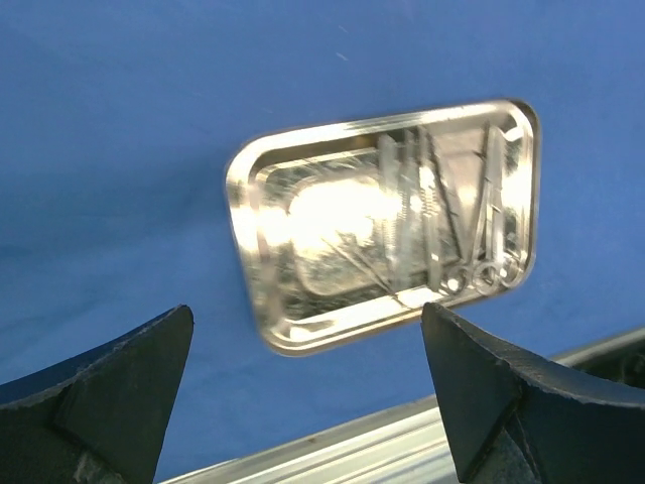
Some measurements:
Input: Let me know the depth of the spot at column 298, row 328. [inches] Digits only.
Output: 11.8
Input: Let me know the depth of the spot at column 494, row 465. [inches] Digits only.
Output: 3.5
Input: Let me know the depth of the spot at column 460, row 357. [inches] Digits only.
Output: 4.3
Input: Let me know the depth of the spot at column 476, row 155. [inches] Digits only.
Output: 12.1
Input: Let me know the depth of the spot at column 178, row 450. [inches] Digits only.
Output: 11.7
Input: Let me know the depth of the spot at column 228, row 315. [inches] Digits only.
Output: 11.0
